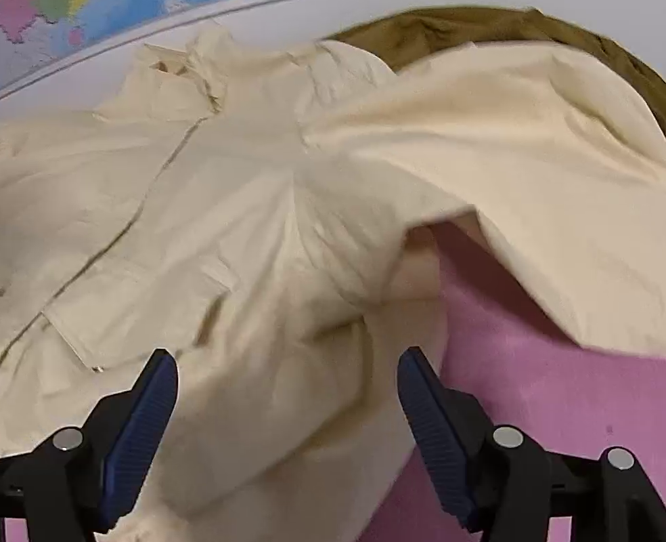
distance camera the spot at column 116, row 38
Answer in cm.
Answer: 44.1 centimeters or so.
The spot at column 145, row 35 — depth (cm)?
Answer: Estimated at 44.6 centimeters.
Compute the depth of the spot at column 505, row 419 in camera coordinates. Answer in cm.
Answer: The depth is 16.4 centimeters.
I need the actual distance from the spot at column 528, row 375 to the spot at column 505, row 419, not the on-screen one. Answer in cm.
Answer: About 2.6 centimeters.
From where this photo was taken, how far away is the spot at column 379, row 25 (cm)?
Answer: 36.4 centimeters, roughly.
